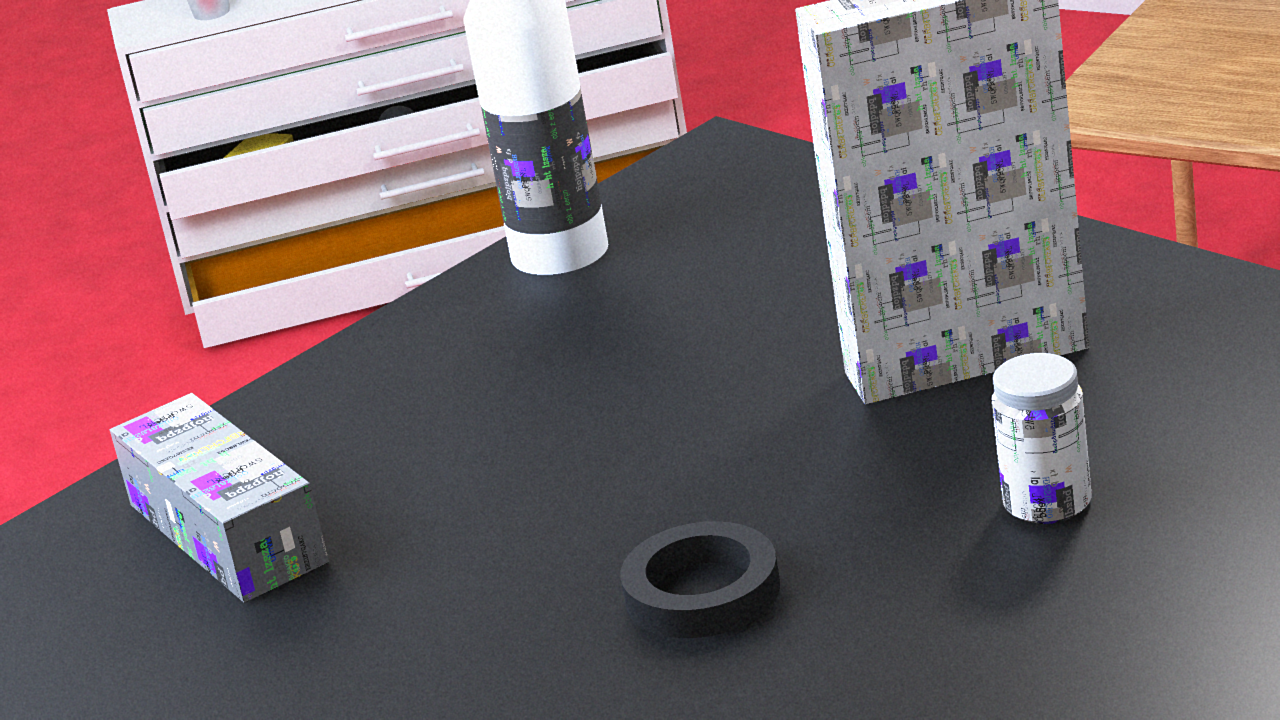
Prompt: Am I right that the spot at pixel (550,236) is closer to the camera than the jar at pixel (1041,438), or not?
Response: No

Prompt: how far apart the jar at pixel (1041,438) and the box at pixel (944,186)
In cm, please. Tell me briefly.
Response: 25 centimeters

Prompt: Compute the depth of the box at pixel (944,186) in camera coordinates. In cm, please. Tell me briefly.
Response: 221 centimeters or so.

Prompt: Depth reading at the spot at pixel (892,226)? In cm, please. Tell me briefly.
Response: Approximately 221 centimeters.

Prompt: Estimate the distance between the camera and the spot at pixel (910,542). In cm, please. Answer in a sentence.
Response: That's 210 centimeters.

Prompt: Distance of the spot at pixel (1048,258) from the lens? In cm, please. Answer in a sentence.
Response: It's about 226 centimeters away.

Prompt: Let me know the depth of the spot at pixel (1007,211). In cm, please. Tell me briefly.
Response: Depth: 223 centimeters.

